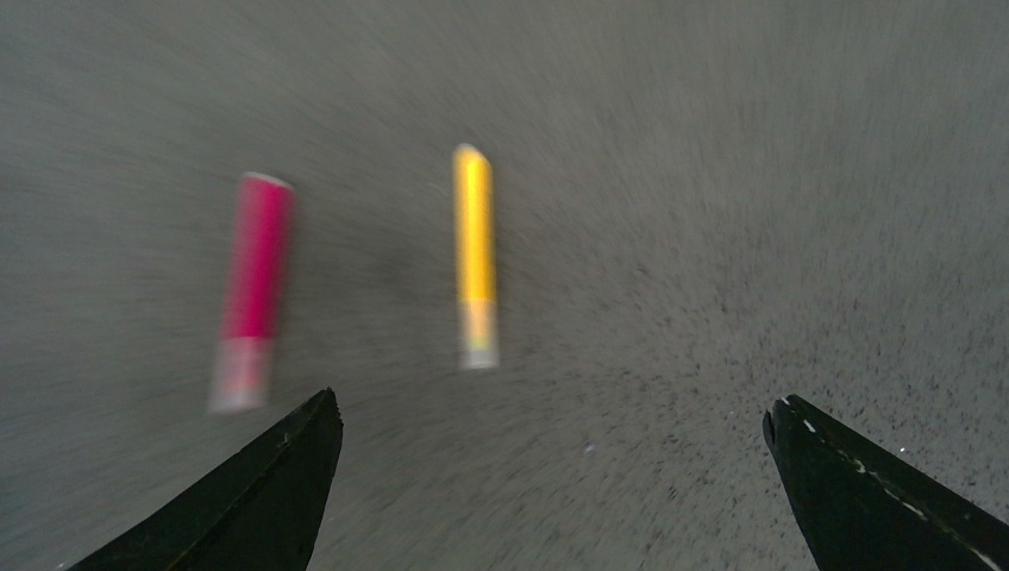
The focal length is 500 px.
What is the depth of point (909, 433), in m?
0.255
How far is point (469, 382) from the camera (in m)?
0.256
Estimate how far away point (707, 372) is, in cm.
26.5
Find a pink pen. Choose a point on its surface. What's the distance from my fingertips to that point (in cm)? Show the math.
Where the fingertips would meet: pixel (553, 407), depth ≈ 10.0 cm
Pink pen: pixel (239, 386), depth ≈ 24.9 cm
Ahead = object depth − fingertip depth = 24.9 − 10.0 = 14.9 cm
Right of the fingertips ≈ -14.6 cm
Down from the fingertips ≈ 2.3 cm
Straight-line distance = √(ahead² + right² + down²) = √(14.9² + (-14.6)² + 2.3²) = 21.0 cm
